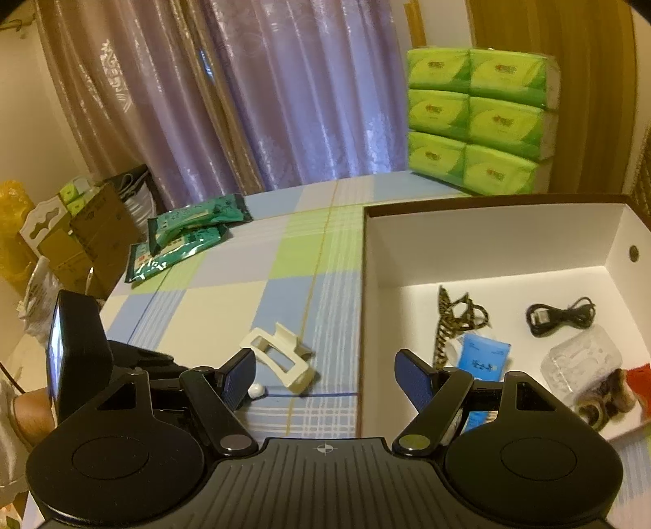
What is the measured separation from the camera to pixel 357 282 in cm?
39.1

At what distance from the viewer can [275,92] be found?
1.208 m

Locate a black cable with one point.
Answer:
[561, 316]

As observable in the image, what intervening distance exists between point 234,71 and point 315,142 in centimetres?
52.0

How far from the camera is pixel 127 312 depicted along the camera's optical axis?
45.6 cm

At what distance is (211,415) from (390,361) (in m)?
0.250

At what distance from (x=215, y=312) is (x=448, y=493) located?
408mm

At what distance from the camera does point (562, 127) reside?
449 mm

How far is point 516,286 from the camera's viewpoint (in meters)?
0.317

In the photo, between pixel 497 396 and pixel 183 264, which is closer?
pixel 497 396

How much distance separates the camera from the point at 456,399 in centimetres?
7.4

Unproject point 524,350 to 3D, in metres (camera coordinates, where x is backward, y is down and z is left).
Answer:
(-0.260, 0.070, -0.206)

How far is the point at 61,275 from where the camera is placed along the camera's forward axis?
0.898 m

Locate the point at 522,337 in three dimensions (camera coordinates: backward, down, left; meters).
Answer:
(-0.271, 0.058, -0.210)

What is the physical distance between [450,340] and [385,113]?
1252 mm

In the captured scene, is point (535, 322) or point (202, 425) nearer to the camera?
point (202, 425)

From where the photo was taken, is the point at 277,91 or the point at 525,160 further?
the point at 277,91

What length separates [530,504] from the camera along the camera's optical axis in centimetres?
3.3
